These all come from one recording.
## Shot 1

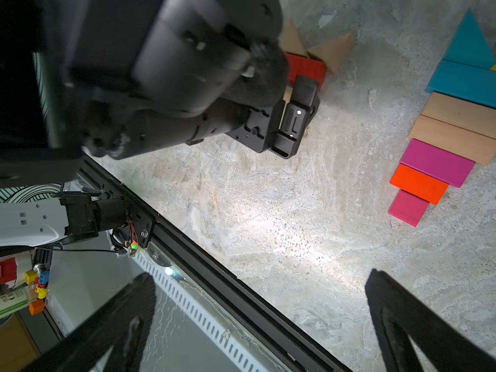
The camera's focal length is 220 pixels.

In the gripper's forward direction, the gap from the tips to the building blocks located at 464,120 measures 16.6 cm.
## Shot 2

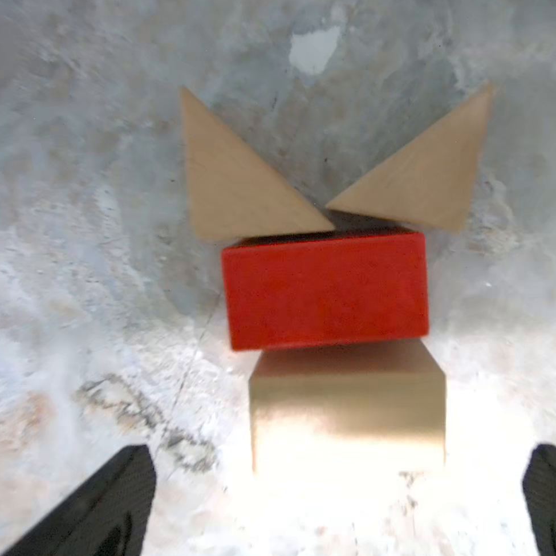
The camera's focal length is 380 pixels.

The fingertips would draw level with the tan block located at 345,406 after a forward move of 2.1 cm.
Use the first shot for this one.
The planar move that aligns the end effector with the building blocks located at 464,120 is 21.4 cm right and 3.6 cm up.
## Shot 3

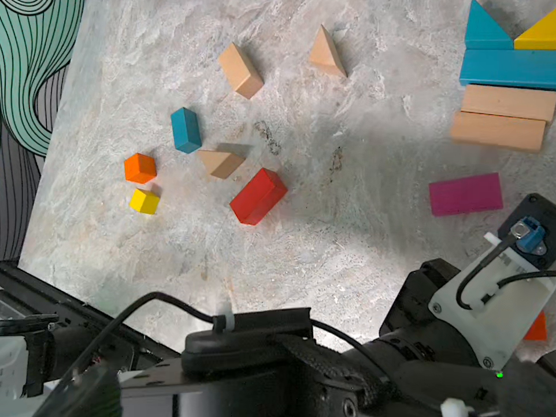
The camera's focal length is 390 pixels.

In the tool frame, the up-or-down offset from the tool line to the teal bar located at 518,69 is 2.3 cm up.
